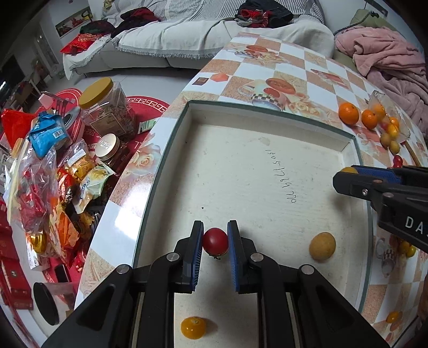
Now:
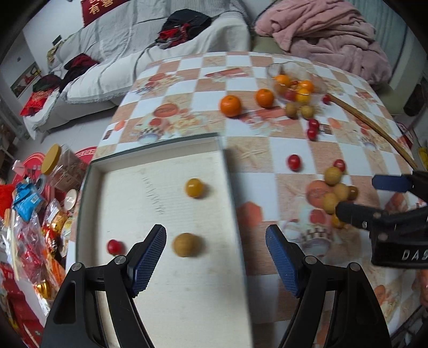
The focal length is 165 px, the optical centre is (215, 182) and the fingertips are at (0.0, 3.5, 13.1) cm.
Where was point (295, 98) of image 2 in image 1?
[388, 130]
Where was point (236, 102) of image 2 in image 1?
[356, 113]
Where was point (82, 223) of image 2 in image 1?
[160, 183]
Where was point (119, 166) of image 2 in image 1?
[226, 122]
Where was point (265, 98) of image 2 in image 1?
[372, 120]
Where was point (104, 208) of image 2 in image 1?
[196, 170]
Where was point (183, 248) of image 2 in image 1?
[323, 250]
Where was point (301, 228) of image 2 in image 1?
[384, 247]
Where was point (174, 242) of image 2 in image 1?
[313, 242]
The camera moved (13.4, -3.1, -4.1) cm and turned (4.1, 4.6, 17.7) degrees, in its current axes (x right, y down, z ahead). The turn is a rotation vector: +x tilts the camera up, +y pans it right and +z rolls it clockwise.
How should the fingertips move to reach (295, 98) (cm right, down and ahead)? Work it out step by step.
In image 1: (388, 130)
Lens distortion: too large to triangulate
Estimated depth ≈ 23.5 cm
Right of the camera ≈ 13.9 cm
Down from the camera ≈ -14.7 cm
Offset = (right, down, depth) - fingertips = (13.9, -14.7, 23.5) - (0.0, 3.5, 13.1) = (13.9, -18.2, 10.4) cm
Between the fingers? no
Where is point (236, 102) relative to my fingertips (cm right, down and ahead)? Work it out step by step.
In image 1: (356, 113)
Lens distortion: too large to triangulate
Estimated depth ≈ 23.8 cm
Right of the camera ≈ 3.3 cm
Down from the camera ≈ -12.8 cm
Offset = (right, down, depth) - fingertips = (3.3, -12.8, 23.8) - (0.0, 3.5, 13.1) = (3.3, -16.3, 10.7) cm
Between the fingers? no
